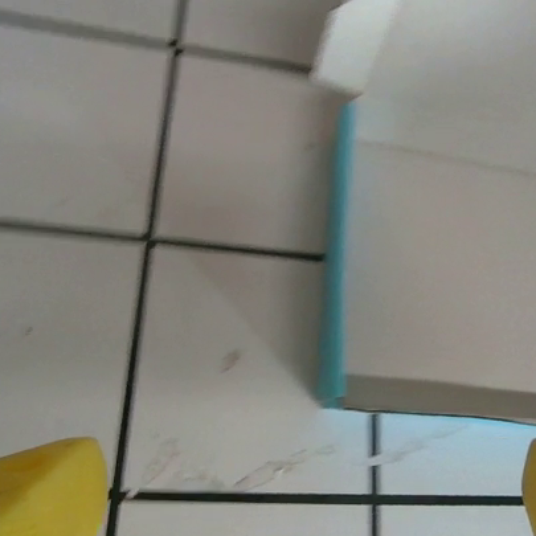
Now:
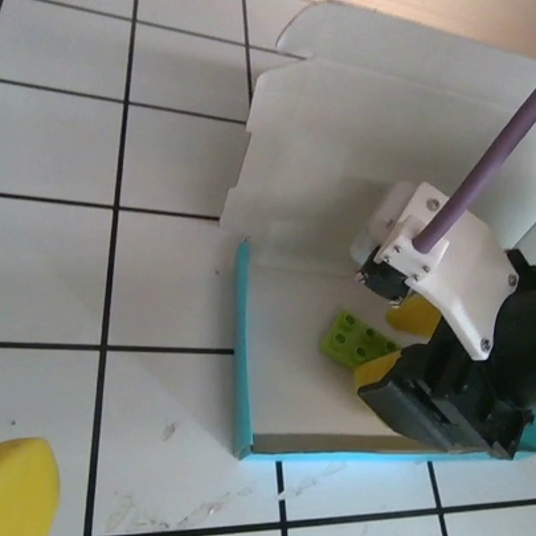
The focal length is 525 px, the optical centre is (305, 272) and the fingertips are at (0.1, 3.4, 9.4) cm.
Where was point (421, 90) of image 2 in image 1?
out of view
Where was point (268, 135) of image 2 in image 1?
out of view
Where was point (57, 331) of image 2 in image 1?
[89, 214]
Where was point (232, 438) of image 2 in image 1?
[314, 380]
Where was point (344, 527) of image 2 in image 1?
[456, 510]
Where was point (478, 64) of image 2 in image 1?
out of view
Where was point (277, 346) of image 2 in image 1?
[386, 256]
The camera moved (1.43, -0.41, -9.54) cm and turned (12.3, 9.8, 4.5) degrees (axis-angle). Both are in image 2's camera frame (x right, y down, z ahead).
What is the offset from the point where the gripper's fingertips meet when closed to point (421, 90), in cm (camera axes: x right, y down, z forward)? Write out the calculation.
In image 1: out of view, so can't triangulate
Depth by eye: about 26.4 cm
Right of the camera = (x - centre x) * depth / focal length = (421 - 305) * 26.4 / 525 = 5.8 cm
Down from the camera = (y - centre y) * depth / focal length = (90 - 272) * 26.4 / 525 = -9.2 cm
Offset = (right, down, depth) - fingertips = (5.8, -9.2, 26.4) - (0.1, 3.4, 9.4) = (5.7, -12.6, 17.0) cm
Is that point where the fingertips would close? no
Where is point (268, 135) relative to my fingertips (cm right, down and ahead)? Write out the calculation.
In image 1: out of view, so can't triangulate
Depth by eye: about 27.4 cm
Right of the camera = (x - centre x) * depth / focal length = (268 - 305) * 27.4 / 525 = -1.9 cm
Down from the camera = (y - centre y) * depth / focal length = (135 - 272) * 27.4 / 525 = -7.2 cm
Offset = (right, down, depth) - fingertips = (-1.9, -7.2, 27.4) - (0.1, 3.4, 9.4) = (-2.0, -10.6, 18.0) cm
Is that point where the fingertips would close? no
